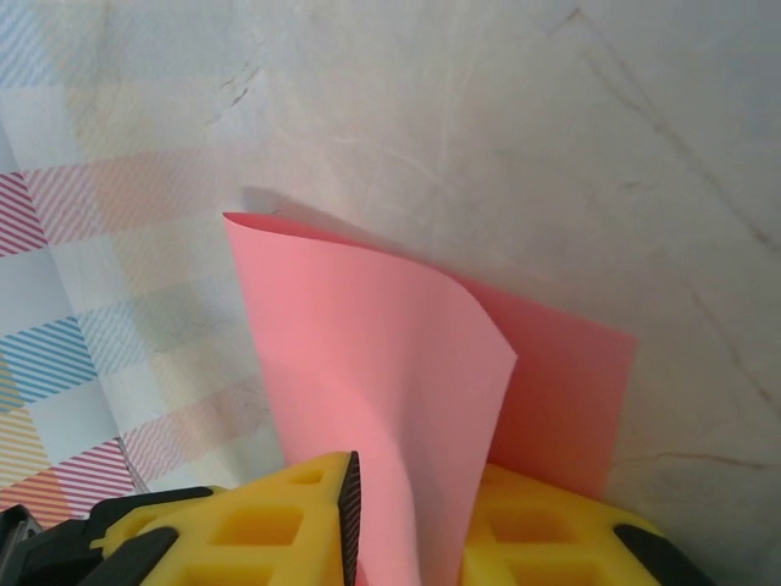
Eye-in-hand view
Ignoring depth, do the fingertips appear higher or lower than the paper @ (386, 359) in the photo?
lower
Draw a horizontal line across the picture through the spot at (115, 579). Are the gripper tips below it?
no
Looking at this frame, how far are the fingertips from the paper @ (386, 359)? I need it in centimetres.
2.2 cm
